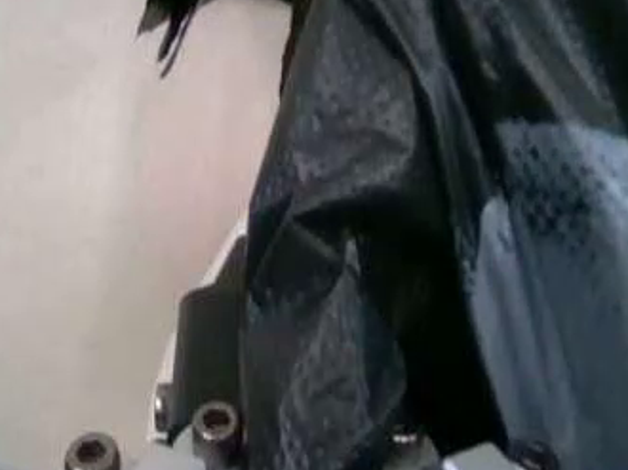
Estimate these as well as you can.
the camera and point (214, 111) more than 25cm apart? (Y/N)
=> Y
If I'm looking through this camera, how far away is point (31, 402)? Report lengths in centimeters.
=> Approximately 43.0cm
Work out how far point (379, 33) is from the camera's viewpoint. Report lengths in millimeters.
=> Approximately 114mm
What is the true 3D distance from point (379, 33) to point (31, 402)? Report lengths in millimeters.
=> Approximately 404mm
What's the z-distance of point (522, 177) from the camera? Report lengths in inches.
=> Approximately 4.4in
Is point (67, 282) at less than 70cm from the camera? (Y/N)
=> Y
